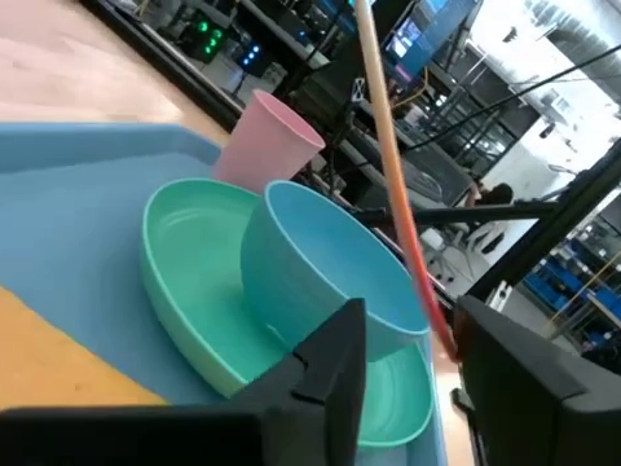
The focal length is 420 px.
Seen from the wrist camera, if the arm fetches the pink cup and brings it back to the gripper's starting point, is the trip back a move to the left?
No
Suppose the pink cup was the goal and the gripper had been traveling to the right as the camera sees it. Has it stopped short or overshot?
Overshot
